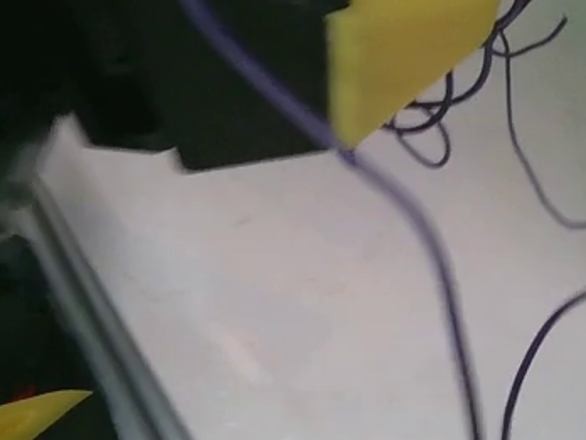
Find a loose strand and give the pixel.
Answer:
[578, 225]

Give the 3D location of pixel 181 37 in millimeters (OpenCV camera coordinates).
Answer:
(-17, -28, 104)

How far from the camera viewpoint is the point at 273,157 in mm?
128

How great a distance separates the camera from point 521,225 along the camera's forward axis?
0.29m

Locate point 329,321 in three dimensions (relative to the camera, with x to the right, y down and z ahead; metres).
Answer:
(0.019, 0.050, 0.334)

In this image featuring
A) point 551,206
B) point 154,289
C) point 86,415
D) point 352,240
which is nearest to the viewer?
point 86,415

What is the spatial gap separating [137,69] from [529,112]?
0.24 m

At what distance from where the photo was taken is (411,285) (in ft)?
1.03

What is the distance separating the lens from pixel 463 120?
33.2 centimetres

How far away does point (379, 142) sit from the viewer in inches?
14.14

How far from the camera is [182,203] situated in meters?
0.44

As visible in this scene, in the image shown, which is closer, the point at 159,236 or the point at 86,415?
the point at 86,415

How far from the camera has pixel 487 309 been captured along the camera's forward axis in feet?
0.94

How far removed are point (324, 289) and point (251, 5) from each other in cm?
25.7

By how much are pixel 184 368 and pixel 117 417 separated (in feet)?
0.17

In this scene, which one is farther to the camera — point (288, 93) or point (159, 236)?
point (159, 236)

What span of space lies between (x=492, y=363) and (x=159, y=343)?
20.3cm

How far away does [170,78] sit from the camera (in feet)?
0.37
